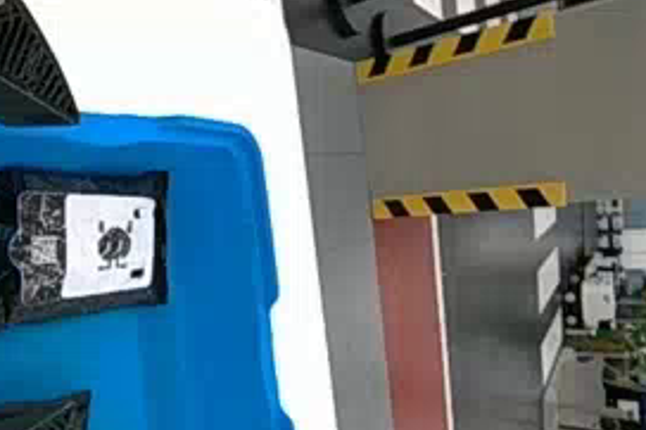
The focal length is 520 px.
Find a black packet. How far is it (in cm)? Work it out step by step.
Location: (74, 262)
Edges: (70, 174), (70, 314)
Apparent size = 314 - 174 = 140 px
True size: about 7.4 cm
Depth = focal length * true size / apparent size = 520 * 7.4 / 140 = 27.5 cm
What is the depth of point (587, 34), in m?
1.811
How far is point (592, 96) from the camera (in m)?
1.830
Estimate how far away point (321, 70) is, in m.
2.099
